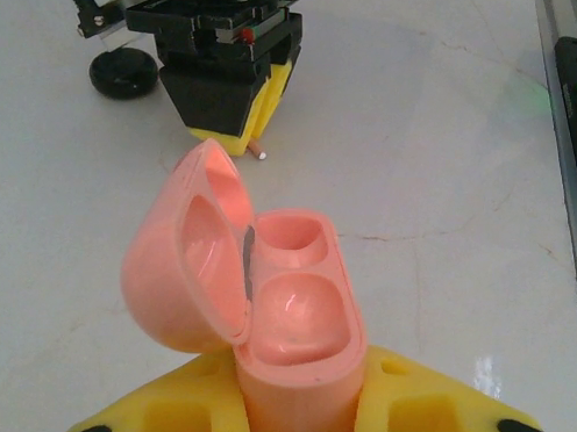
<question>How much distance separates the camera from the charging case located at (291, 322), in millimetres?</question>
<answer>Approx. 81 millimetres.</answer>
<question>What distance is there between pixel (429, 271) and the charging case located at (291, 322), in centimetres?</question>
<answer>Approx. 19.4 centimetres.</answer>
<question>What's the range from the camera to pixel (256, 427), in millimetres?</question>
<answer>Approx. 72 millimetres.</answer>
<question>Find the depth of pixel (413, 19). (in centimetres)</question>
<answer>Approx. 43.3 centimetres.</answer>
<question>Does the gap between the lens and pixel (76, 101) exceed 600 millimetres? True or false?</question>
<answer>False.</answer>
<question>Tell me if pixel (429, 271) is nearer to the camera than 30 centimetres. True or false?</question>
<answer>True.</answer>
